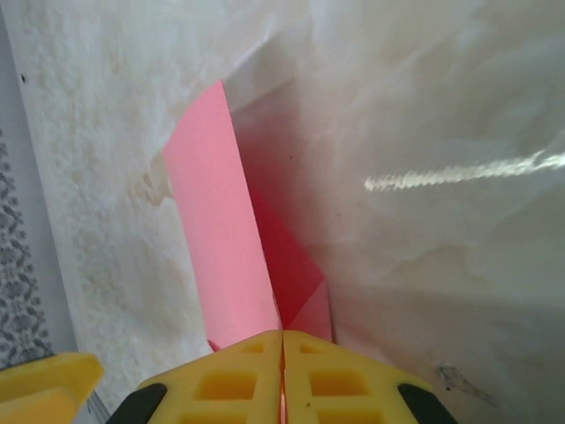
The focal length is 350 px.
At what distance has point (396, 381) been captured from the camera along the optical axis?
0.209ft

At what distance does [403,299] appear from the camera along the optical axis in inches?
3.25

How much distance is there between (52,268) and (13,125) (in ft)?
0.81

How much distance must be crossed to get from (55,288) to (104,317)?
314mm

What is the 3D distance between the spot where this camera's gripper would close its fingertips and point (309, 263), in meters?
0.03

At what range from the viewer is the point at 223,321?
0.487 feet

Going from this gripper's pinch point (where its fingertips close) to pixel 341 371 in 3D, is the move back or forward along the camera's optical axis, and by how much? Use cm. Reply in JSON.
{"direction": "back", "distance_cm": 2.4}

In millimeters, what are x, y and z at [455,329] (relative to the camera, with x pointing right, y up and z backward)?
(37, -24, -74)

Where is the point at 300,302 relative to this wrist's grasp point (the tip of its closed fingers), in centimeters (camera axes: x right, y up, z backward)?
(0.5, 1.0, -0.9)

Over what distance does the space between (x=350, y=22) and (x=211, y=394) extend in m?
0.09

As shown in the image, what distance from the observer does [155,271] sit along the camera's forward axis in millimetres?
211

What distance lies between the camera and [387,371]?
0.07m

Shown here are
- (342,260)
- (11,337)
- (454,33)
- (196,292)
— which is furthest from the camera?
(11,337)

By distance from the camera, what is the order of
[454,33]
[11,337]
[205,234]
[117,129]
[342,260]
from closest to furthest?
[454,33] < [342,260] < [205,234] < [117,129] < [11,337]

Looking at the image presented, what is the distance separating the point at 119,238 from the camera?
0.854 ft

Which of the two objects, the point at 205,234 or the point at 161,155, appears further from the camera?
the point at 161,155

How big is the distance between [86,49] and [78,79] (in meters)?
0.04

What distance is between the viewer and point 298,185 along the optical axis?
0.339 ft

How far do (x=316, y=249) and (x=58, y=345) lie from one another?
67.5 centimetres

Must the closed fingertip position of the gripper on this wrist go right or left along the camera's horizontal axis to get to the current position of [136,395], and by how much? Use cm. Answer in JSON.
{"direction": "left", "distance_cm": 2.6}

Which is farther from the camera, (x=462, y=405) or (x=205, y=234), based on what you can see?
(x=205, y=234)

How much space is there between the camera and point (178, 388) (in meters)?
0.06

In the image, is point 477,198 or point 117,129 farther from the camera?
point 117,129

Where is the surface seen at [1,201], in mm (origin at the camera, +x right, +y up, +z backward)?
(-463, 23, -565)

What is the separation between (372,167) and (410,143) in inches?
0.44

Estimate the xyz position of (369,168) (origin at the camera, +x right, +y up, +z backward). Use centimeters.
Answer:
(2.1, 1.1, -8.4)

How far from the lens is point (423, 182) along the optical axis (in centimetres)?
7.4
